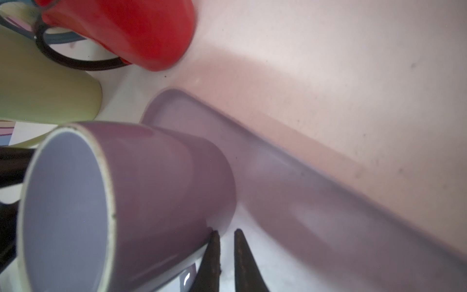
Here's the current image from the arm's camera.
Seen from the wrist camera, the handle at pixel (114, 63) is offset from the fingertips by 4.4 inches left.
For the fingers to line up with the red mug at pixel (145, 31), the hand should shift 2.3 inches left.
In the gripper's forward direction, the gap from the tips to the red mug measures 3.5 inches.
